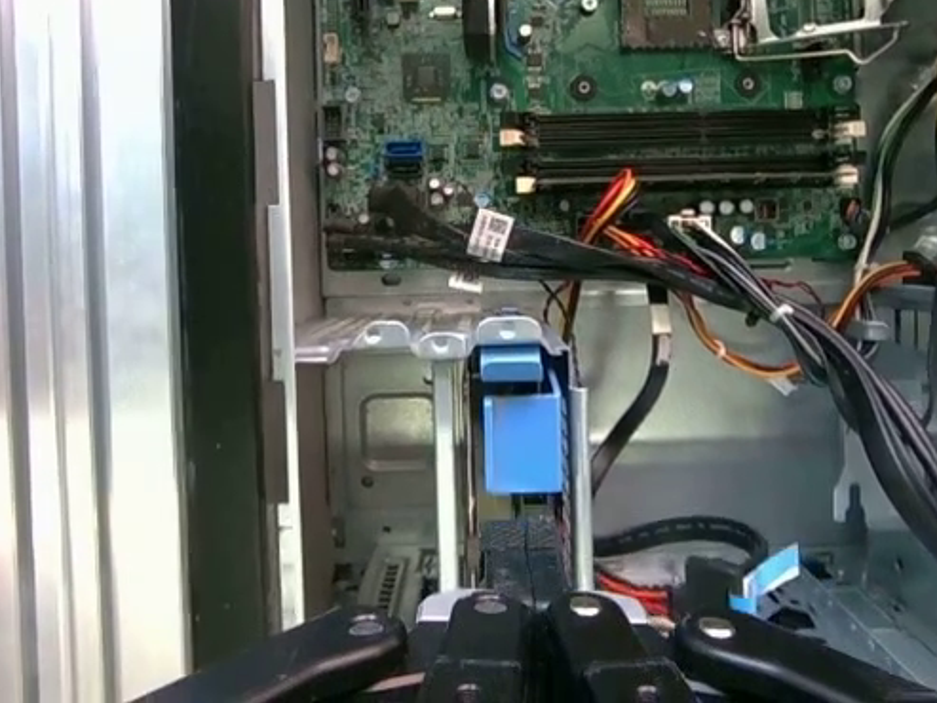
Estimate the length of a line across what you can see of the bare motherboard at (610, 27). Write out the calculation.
Physical size ~ 22.6 cm
Edge pixels: (320, 27), (835, 27)
Apparent size = 835 - 320 = 515 px
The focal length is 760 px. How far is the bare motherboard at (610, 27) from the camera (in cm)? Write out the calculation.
Depth = focal length * physical size / apparent size = 760 * 22.6 / 515 = 33.4 cm
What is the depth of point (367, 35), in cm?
34.2
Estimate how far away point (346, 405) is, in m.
0.35
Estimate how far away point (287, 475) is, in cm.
19.2
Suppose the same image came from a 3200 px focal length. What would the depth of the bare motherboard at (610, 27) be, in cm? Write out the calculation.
Depth = focal length * physical size / apparent size = 3200 * 22.6 / 515 = 140.4 cm
